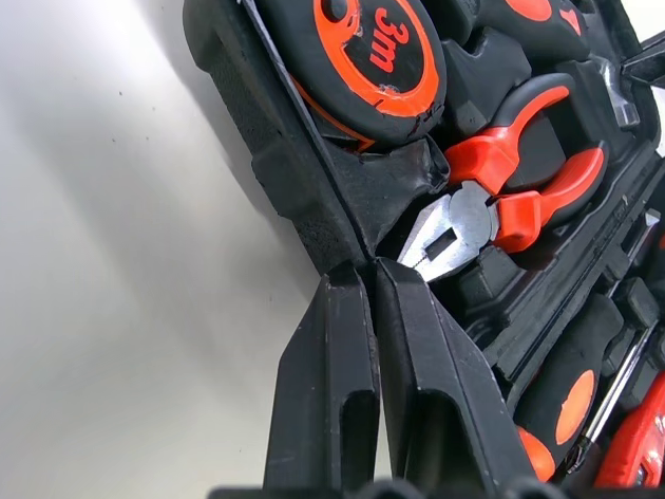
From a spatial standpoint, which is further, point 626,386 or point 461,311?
point 626,386

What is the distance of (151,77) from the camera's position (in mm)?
114

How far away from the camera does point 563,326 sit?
0.143m

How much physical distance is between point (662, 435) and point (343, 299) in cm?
15.3

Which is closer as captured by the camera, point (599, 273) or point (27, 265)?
point (27, 265)

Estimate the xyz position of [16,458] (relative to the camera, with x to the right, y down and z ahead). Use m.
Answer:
(-0.064, 0.042, 0.083)

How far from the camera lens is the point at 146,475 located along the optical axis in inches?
3.66

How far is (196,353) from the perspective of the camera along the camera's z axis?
105mm

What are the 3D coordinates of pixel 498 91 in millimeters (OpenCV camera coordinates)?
(60, -57, 149)

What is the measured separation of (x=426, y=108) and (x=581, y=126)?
9.6 cm

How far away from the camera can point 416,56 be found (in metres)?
0.120

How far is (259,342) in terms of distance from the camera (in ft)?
0.368

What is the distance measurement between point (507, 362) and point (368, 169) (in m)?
0.071

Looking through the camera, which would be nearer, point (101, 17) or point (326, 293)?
point (326, 293)

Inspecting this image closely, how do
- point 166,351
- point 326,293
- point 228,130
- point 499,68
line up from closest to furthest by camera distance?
point 326,293
point 166,351
point 228,130
point 499,68

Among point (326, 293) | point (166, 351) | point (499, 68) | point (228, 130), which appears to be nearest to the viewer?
point (326, 293)

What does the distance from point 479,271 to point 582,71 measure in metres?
0.119

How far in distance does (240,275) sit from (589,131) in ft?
0.527

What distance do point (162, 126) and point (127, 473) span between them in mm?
86

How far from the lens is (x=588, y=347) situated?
0.475 feet

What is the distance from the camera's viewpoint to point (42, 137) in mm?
100

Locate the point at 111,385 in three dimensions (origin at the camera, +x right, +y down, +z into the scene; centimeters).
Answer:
(-5.1, 3.1, 9.5)

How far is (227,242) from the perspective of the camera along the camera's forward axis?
0.376ft
